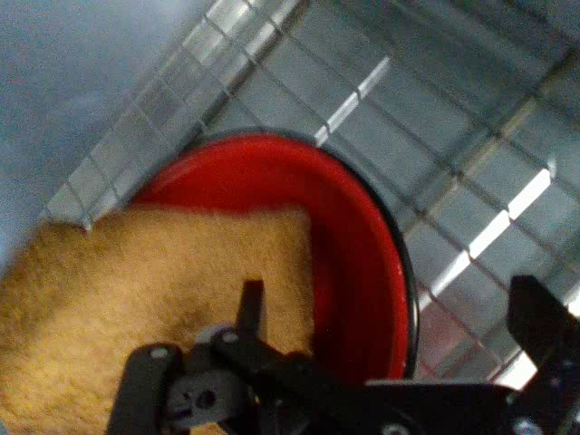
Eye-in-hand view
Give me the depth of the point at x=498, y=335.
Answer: Roughly 28.1 centimeters.
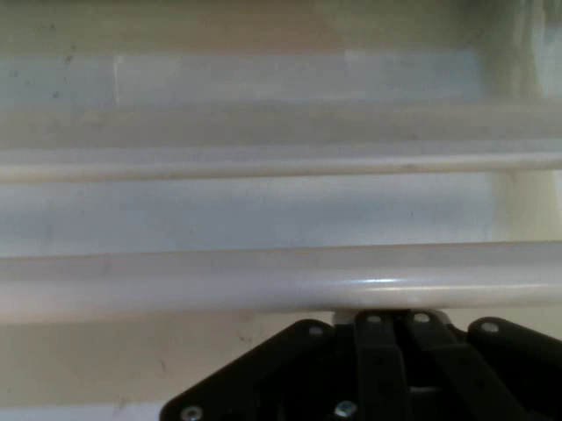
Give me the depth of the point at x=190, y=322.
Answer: Roughly 28.3 centimeters.
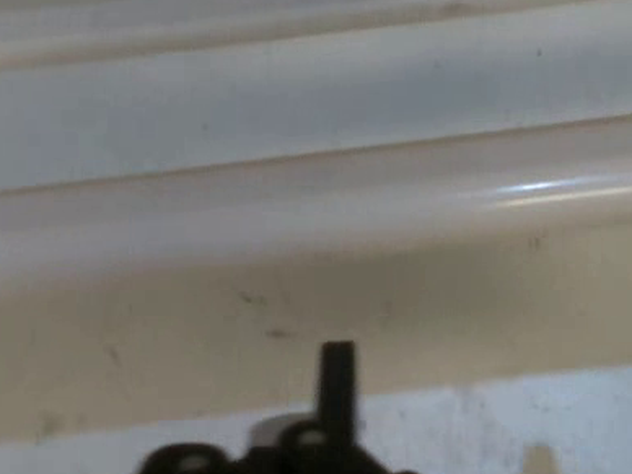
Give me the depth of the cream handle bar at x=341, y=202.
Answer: Roughly 18.5 centimeters.
